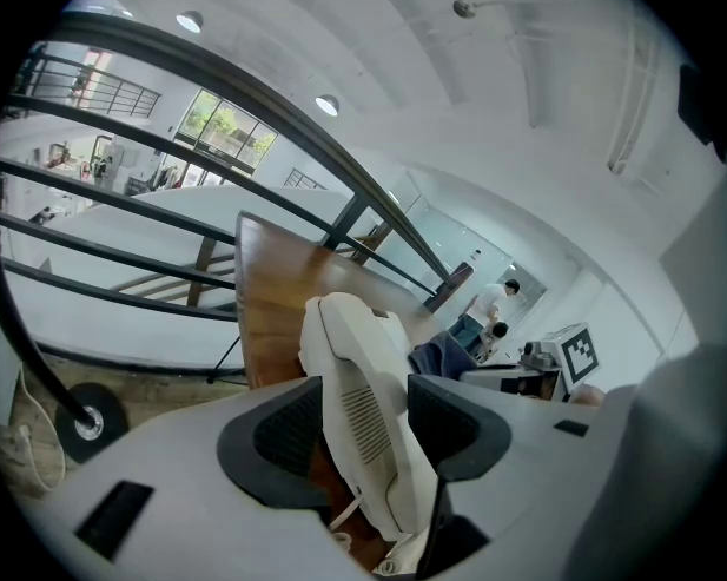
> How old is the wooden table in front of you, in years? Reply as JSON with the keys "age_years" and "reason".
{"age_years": null, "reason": "The table's age can't be told from a photo."}
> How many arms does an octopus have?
Eight arms.
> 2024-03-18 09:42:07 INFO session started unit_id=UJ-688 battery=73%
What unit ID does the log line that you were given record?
The log line records the unit ID UJ-688.
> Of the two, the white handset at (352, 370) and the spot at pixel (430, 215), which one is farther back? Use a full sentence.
Between the white handset at (352, 370) and the spot at pixel (430, 215), the greater distance from the camera belongs to the spot at pixel (430, 215).
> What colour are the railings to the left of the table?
The railings are black.
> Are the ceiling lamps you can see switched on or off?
Switched on.
